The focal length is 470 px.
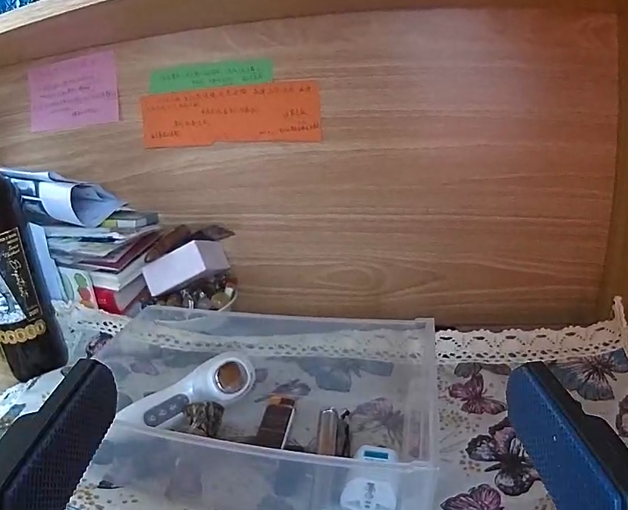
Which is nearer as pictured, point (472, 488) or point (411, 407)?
point (472, 488)

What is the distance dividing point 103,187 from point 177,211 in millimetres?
107

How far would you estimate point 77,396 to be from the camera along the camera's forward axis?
8.8 centimetres

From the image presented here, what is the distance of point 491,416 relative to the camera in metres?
0.348

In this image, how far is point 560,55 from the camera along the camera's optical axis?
0.384 meters

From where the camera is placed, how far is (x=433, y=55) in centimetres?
41.4

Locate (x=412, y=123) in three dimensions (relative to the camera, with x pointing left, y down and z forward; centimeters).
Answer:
(-9.7, -12.9, 44.4)

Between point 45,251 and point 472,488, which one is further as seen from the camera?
point 45,251

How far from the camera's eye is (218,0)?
30.4cm

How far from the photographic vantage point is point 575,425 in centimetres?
7.9

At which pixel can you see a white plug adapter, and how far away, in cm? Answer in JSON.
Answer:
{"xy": [369, 489], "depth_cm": 23.4}

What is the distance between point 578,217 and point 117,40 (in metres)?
0.532

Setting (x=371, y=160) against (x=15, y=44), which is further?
(x=371, y=160)

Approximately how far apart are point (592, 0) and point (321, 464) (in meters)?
0.401

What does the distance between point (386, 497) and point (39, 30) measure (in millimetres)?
407

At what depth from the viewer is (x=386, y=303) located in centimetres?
51.7

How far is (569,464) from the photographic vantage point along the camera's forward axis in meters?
0.074

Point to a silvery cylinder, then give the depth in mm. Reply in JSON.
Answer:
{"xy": [328, 429], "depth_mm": 340}

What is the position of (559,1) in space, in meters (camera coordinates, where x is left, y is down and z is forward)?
(-0.214, -0.219, 0.323)
